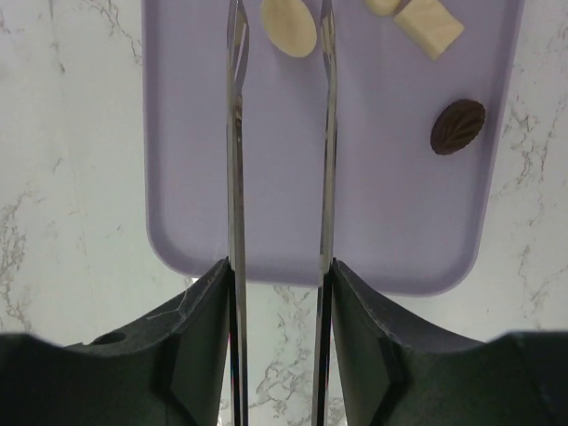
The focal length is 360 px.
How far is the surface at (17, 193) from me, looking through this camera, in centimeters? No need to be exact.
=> Around 27 centimeters.
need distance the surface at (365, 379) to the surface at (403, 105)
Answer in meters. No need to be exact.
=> Around 0.19 meters.
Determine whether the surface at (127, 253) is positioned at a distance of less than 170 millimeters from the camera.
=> No.
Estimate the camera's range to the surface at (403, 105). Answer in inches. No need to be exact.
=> Around 9 inches.
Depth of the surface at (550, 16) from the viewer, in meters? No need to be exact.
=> Around 0.21 meters.
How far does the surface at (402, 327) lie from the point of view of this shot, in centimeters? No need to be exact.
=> Around 8 centimeters.
